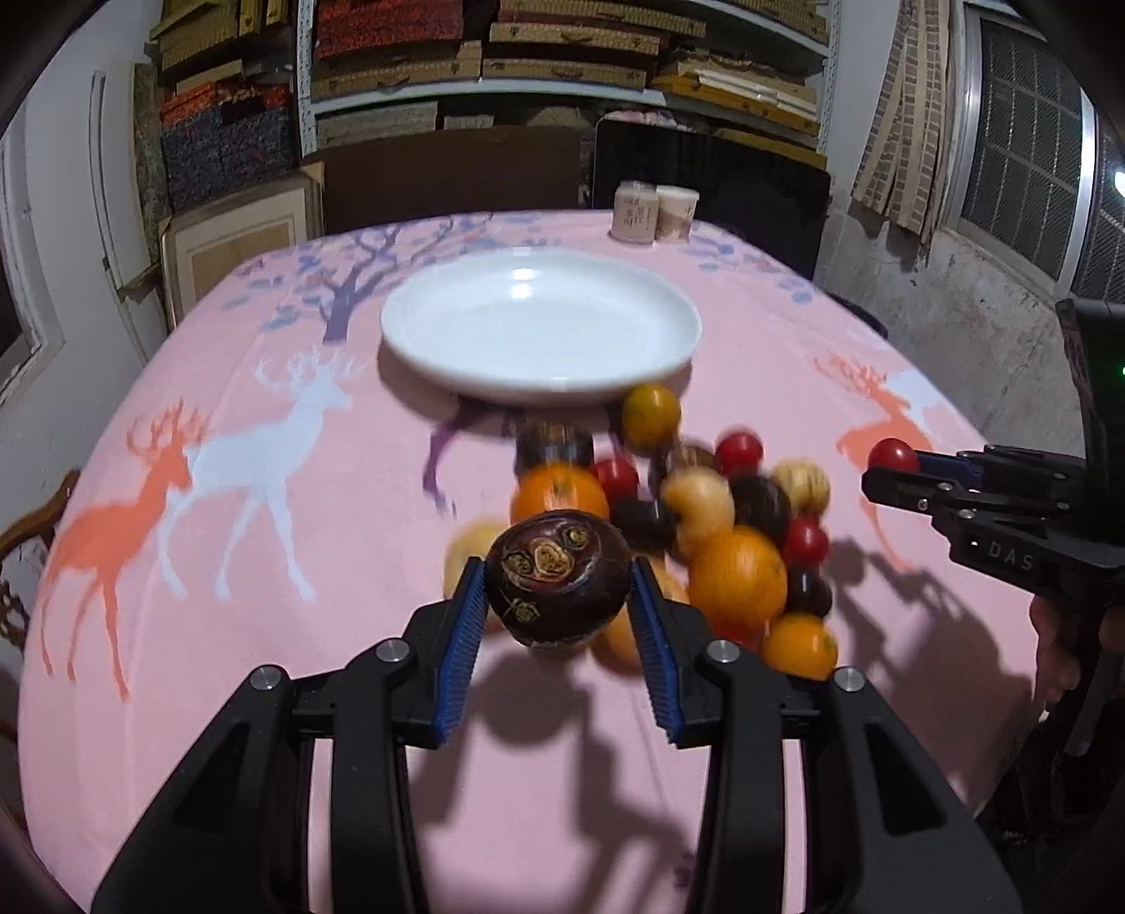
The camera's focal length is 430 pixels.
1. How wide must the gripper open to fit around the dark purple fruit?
40 millimeters
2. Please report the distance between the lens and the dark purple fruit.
105 millimeters
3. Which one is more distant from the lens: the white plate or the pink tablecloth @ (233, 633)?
The white plate
